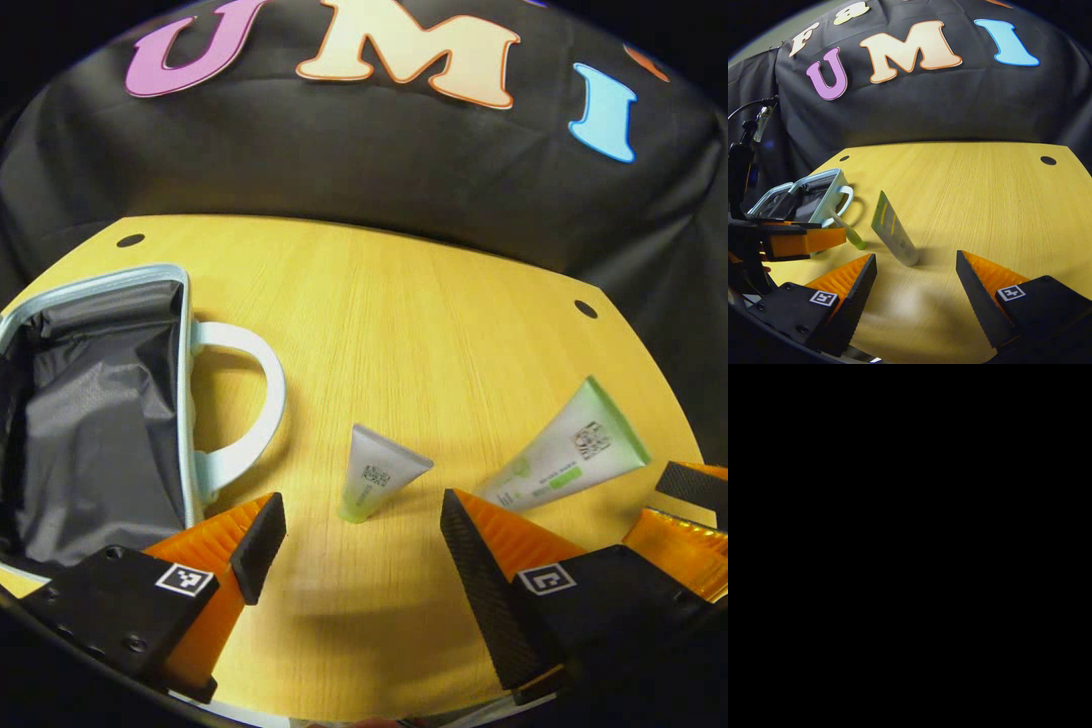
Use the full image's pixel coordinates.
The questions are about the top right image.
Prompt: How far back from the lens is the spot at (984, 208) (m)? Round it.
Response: About 0.31 metres

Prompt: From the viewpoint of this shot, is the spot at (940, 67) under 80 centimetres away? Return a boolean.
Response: True

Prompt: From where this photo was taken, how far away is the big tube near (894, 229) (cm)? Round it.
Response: About 20 centimetres

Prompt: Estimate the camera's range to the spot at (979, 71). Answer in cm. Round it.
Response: About 39 centimetres

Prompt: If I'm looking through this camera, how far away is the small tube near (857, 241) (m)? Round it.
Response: About 0.28 metres

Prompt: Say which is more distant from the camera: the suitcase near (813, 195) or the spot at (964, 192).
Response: The suitcase near (813, 195)

